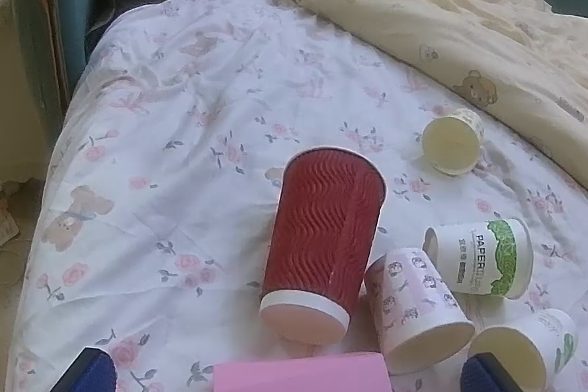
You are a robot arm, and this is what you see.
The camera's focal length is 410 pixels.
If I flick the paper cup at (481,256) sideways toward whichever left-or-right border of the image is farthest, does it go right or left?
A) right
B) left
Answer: B)
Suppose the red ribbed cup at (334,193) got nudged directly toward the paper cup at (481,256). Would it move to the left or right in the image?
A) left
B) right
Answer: B)
